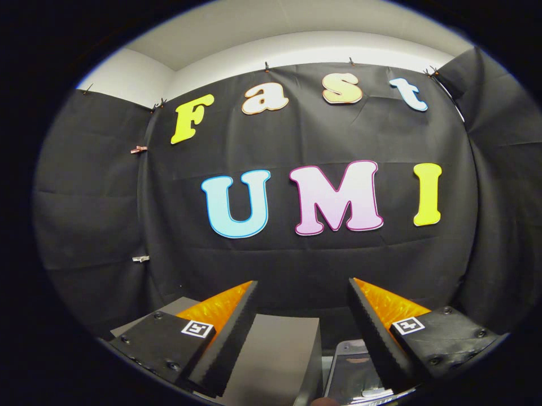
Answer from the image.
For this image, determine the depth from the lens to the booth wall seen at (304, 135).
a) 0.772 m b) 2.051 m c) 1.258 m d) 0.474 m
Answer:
a
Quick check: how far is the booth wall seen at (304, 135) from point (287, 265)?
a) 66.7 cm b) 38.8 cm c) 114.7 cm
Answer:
a
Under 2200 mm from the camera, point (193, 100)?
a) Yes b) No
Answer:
a
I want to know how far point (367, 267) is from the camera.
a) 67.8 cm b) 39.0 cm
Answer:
a
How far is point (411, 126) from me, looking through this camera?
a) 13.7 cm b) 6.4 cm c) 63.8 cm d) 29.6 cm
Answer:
c
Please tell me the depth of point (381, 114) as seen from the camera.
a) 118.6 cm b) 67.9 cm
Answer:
b
